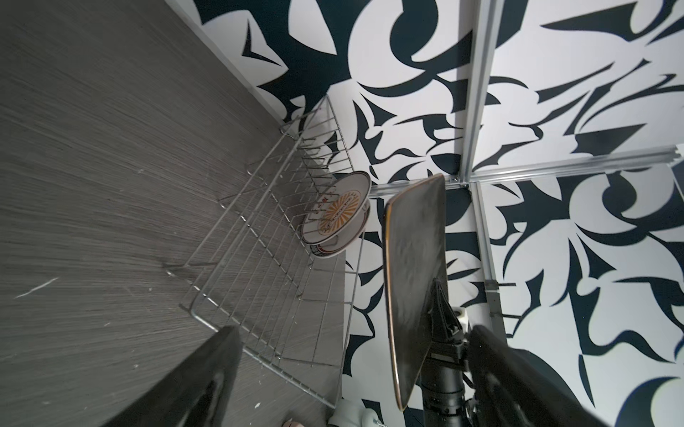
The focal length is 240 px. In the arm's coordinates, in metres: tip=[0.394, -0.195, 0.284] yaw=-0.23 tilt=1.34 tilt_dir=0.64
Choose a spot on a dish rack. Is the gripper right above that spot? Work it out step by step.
Dish rack: pixel (282, 258)
Going straight down, the gripper lands at: (3, 327)
Gap right in the picture ~ 0.323 m
Gap up in the picture ~ 0.096 m
Picture right, in the arm's axes = (cos(yaw), sin(yaw)) = (cos(-0.23), sin(-0.23)) = (0.974, -0.228)
Picture up, in the arm's axes = (-sin(yaw), cos(yaw)) = (0.228, 0.974)
Move = gap right * picture right + gap up * picture up = 0.323 * (0.974, -0.228) + 0.096 * (0.228, 0.974) = (0.336, 0.020) m
Goal = tip + move = (0.394, -0.195) + (0.336, 0.020) = (0.730, -0.175) m
Distance to move = sqrt(0.336**2 + 0.020**2) = 0.337 m
Lined up (within 0.02 m)? 0.337 >= 0.02, so no
